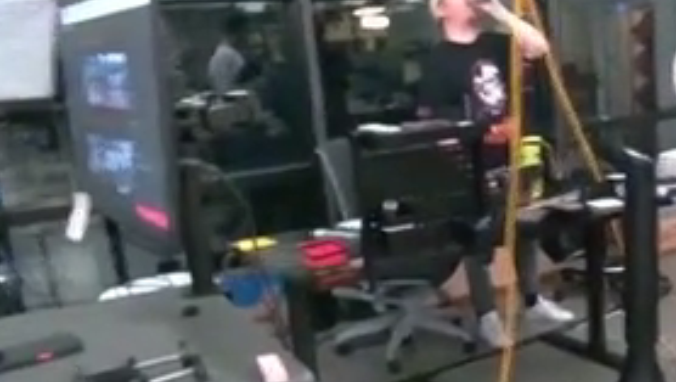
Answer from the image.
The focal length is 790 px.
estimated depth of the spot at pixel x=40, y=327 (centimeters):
145.6
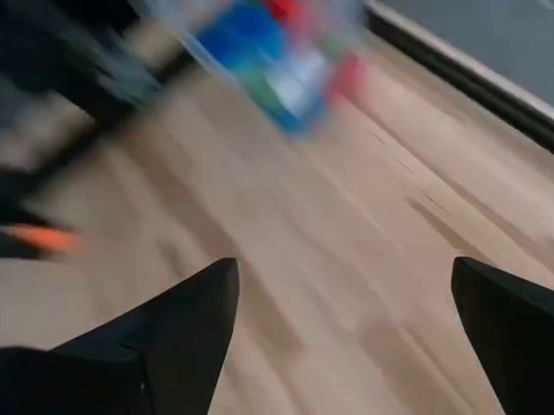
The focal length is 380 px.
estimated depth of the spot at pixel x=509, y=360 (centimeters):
7.6
